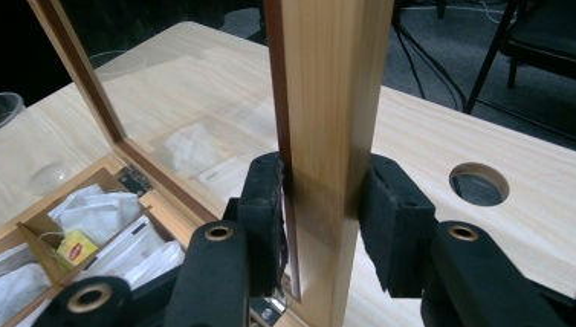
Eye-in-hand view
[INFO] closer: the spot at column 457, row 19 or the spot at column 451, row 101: the spot at column 451, row 101
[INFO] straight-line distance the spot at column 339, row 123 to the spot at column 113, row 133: 26.3cm
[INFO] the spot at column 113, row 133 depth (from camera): 28.3cm
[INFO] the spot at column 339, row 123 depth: 7.4cm
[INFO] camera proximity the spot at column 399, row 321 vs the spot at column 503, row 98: the spot at column 399, row 321
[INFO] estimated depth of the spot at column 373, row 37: 6.6cm
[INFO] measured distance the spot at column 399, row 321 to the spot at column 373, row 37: 22.9cm
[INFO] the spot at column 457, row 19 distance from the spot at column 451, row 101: 67.6cm
